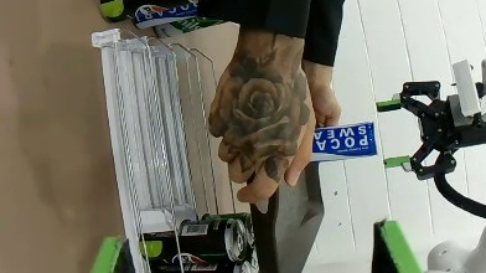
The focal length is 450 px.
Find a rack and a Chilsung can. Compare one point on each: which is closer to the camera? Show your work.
Rack: pixel (156, 81), depth ≈ 69.8 cm
Chilsung can: pixel (213, 242), depth ≈ 53.1 cm
Depths: 53.1 < 69.8
Closer: Chilsung can
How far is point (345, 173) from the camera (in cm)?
209.8
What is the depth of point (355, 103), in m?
2.095
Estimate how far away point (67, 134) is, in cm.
48.0
